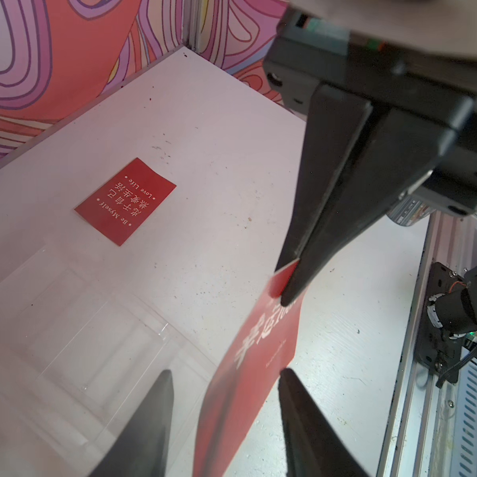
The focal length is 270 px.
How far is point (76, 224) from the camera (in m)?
0.422
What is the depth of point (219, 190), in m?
0.507
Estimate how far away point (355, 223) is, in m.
0.102
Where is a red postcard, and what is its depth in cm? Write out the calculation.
Position in the image: (123, 202)
Edge pixels: (96, 228), (152, 170)
Size in pixels = √((152 - 96)² + (228 - 170)²) = 81 px
Actual size ≈ 14.2 cm
Depth = focal length × actual size / size in pixels = 270 × 14.2 / 81 = 47.3 cm
